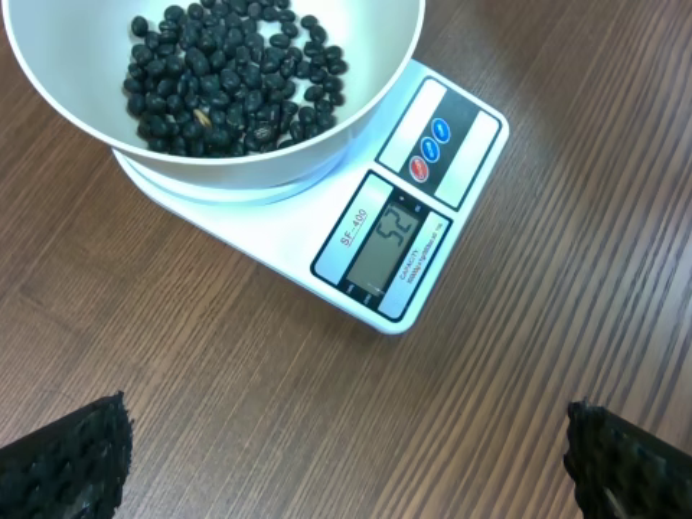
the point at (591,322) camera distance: 27.2 cm
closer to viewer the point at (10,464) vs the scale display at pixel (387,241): the point at (10,464)
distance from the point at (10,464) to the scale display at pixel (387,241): 20.5 cm
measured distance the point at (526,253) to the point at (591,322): 5.5 cm
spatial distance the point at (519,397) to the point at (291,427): 12.7 cm
